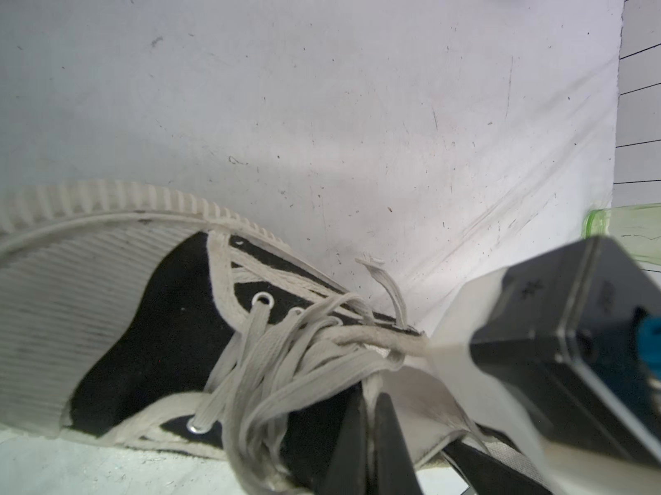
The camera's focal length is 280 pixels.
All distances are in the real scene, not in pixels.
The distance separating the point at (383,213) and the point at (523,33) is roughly 24.3 cm.
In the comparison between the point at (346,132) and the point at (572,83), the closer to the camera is the point at (346,132).
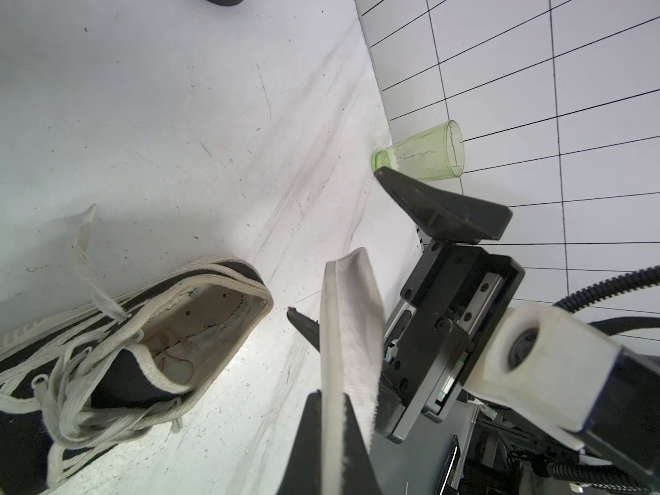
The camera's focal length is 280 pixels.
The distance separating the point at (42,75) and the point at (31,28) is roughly 3.0 cm.
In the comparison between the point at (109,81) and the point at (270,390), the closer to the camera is the point at (109,81).
